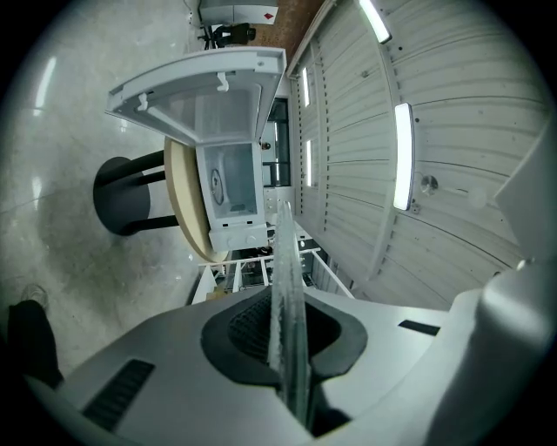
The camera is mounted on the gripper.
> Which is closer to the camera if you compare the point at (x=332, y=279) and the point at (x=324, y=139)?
point at (x=332, y=279)
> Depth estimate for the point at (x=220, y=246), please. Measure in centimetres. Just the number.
55
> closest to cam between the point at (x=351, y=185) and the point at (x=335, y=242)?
point at (x=351, y=185)
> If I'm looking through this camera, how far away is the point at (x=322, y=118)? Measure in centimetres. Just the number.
288
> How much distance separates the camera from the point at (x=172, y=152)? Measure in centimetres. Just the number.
29
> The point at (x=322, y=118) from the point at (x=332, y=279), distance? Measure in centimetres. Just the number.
378
